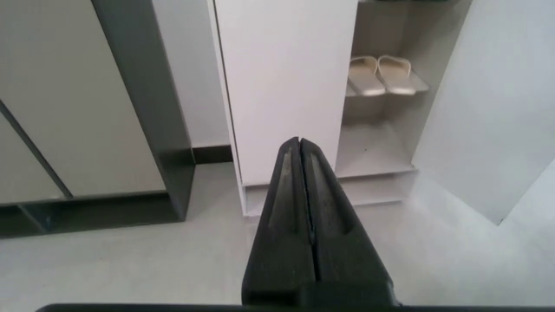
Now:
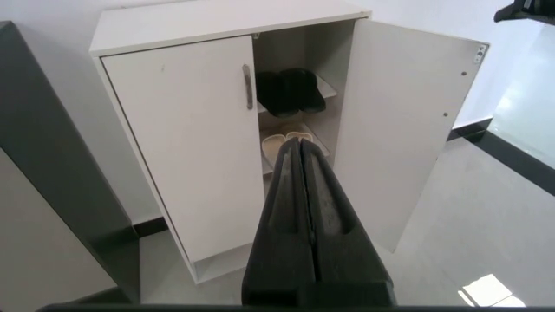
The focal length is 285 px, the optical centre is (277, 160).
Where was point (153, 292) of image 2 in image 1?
[198, 216]
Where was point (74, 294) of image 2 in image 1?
[124, 186]
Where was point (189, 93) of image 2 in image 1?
out of view
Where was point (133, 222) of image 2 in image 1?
[193, 145]
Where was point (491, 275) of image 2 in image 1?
out of view
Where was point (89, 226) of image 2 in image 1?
[150, 112]
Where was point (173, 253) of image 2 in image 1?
[225, 185]
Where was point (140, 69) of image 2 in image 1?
out of view
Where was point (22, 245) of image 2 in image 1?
[85, 106]
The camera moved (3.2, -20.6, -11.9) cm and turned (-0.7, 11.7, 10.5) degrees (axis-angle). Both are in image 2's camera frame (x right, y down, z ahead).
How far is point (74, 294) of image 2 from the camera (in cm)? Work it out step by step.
Match in image 1: (124, 186)
Lens distortion: small
Corrected for the turn = (124, 186) rotated by (0.7, -11.7, -10.5) degrees = (48, 223)
Disparity in y = 223 - 294 = -71 px
Pixels from centre = 223 - 160 = 63 px
Depth = (focal length × move down - pixels from centre × move ahead) / disparity = (285 × (-20.6) - 63 × (-11.9)) / (-71) = (-5871 - (-749.7)) / (-71) = -5121.3 / (-71) = 72.1 cm
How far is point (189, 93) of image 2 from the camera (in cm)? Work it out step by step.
Match in image 1: out of view, so can't triangulate
Depth ≈ 51.0 cm
